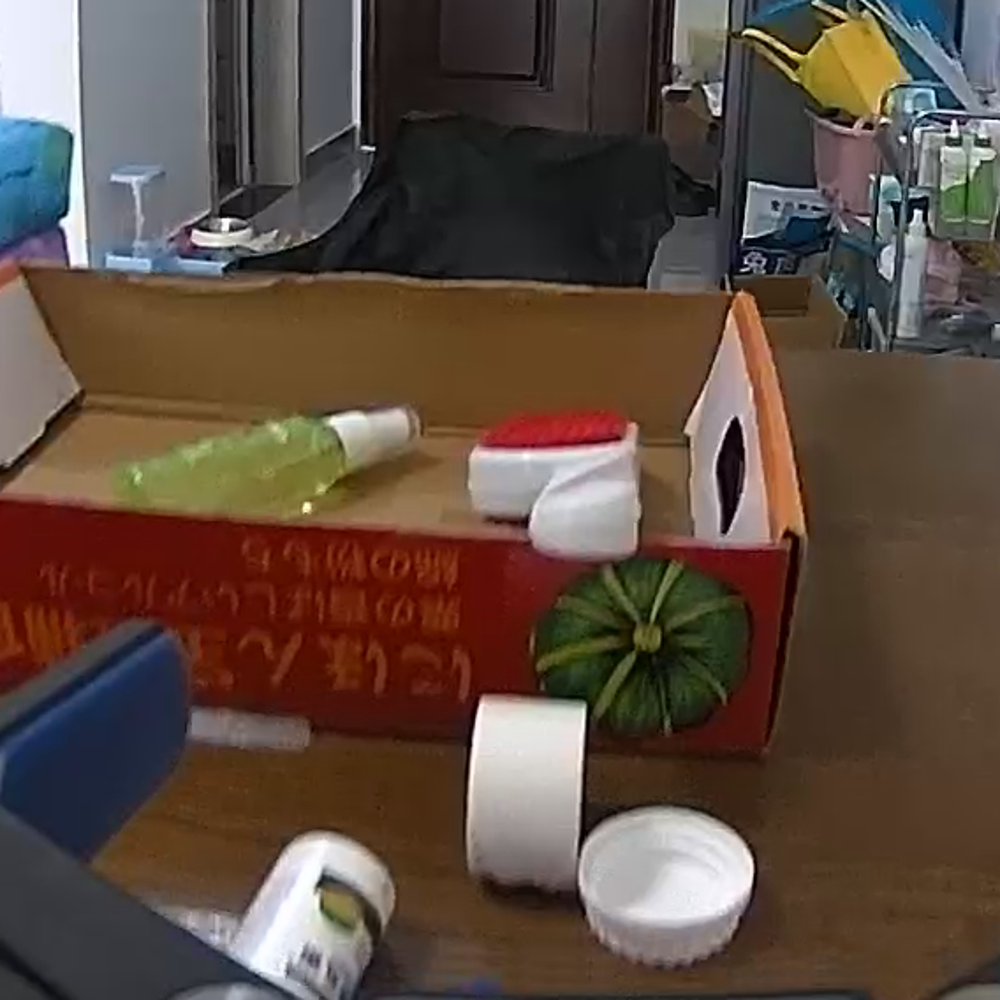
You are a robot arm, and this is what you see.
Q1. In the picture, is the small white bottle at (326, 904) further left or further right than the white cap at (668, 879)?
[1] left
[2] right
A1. 1

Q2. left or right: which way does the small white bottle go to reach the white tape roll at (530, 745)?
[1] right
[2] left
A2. 1

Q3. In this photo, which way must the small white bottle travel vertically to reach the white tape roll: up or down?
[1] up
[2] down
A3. 1

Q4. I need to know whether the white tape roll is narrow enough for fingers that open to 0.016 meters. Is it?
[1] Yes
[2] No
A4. 2

